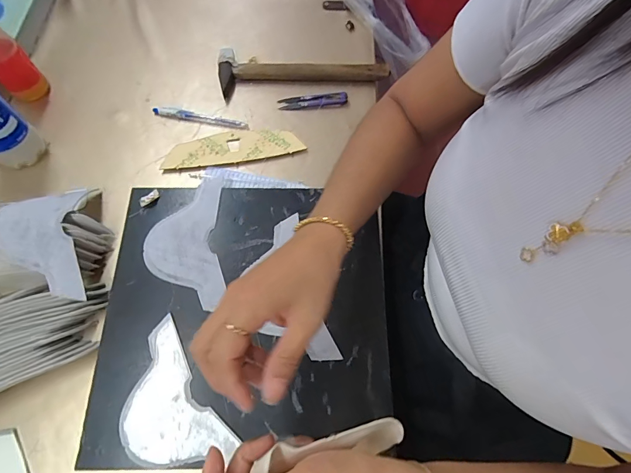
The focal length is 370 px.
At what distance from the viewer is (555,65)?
0.690 feet

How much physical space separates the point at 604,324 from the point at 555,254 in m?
0.044

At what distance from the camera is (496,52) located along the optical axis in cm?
26.1

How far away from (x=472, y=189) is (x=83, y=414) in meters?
0.420

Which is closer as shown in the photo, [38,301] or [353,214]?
[353,214]

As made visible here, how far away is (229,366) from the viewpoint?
23.2cm

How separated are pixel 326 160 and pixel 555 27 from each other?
0.323 meters

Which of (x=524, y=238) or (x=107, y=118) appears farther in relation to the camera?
(x=107, y=118)

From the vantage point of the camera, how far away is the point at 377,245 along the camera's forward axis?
443mm

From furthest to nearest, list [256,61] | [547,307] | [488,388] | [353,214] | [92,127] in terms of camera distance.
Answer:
[256,61], [92,127], [488,388], [353,214], [547,307]

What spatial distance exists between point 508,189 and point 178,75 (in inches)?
20.03

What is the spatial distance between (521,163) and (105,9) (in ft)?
2.293

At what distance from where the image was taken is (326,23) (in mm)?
614

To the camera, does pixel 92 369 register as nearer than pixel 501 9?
No

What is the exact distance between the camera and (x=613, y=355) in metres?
0.204

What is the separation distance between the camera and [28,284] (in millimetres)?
422

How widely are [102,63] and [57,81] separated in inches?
2.72

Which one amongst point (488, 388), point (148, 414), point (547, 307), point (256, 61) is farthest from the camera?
point (256, 61)

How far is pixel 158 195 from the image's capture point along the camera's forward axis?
456 mm

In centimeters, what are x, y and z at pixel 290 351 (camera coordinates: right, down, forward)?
(-1.7, 7.7, 24.9)

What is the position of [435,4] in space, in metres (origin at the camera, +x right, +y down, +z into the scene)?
(0.294, -0.570, 0.915)

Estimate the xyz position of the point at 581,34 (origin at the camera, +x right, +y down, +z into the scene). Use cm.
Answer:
(13.9, -10.5, 19.4)

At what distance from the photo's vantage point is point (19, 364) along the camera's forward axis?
0.361 meters
